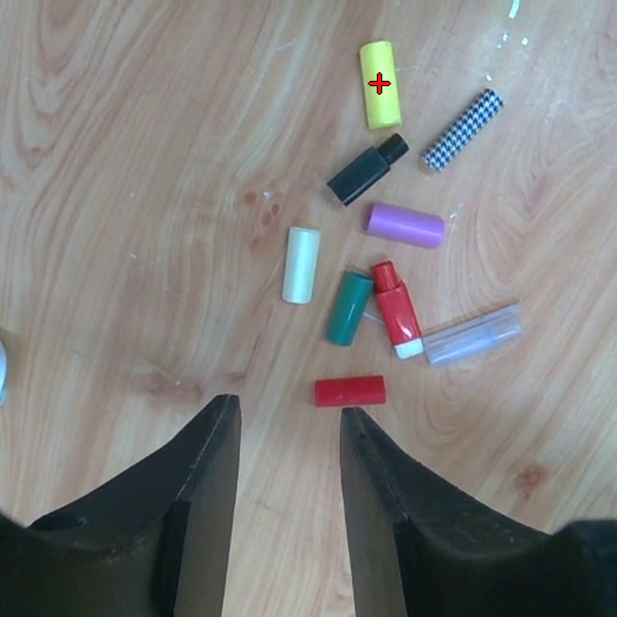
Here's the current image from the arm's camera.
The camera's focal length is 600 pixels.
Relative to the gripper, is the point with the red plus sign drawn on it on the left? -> No
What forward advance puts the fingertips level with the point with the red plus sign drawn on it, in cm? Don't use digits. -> Fourteen centimetres
